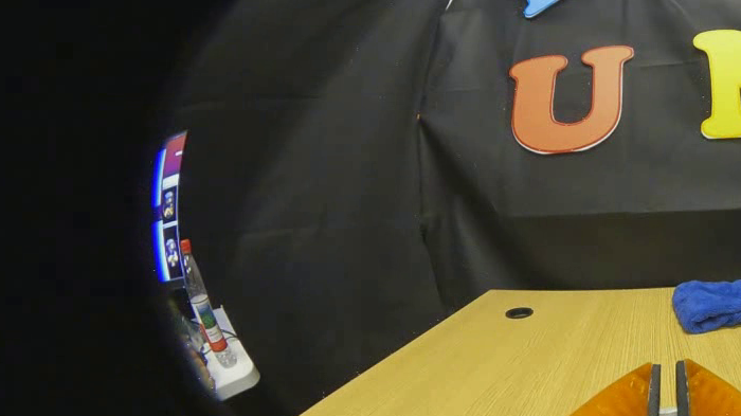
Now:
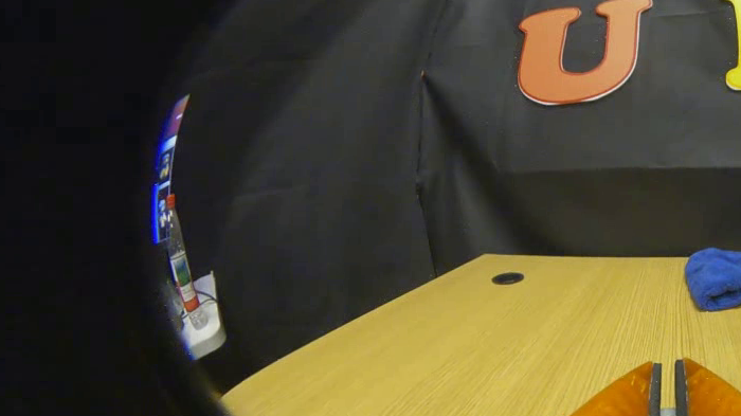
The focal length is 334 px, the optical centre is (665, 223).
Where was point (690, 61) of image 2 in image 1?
[669, 112]
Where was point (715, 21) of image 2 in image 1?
[690, 72]
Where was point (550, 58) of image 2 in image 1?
[541, 108]
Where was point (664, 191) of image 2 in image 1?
[649, 230]
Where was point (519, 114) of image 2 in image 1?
[515, 162]
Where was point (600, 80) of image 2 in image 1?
[589, 131]
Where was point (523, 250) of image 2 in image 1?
[527, 286]
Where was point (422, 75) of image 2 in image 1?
[418, 118]
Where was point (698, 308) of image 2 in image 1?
[685, 332]
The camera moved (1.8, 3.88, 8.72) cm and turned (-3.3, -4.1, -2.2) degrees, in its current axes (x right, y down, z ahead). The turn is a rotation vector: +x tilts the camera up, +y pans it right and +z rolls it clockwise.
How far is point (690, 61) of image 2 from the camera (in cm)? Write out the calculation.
Same point in image 1: (669, 112)
Lens distortion: too large to triangulate
Estimated depth ≈ 52.6 cm
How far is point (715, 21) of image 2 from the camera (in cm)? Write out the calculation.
Same point in image 1: (690, 72)
Lens distortion: too large to triangulate
Estimated depth ≈ 50.9 cm
